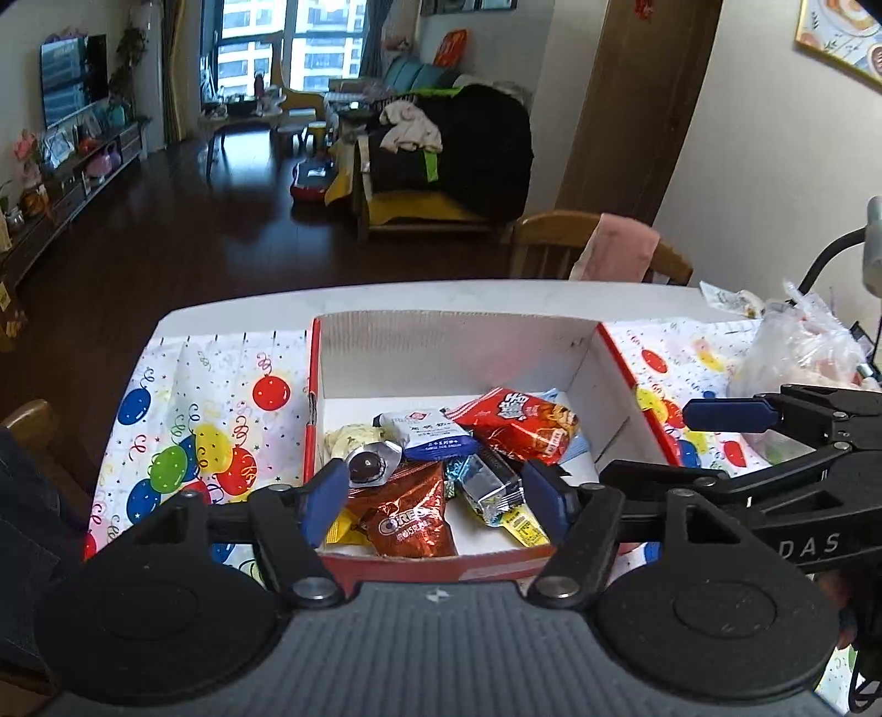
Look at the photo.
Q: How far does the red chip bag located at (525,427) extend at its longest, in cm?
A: 10.4 cm
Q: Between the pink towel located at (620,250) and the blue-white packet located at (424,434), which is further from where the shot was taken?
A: the pink towel
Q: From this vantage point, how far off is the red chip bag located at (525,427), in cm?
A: 33.8 cm
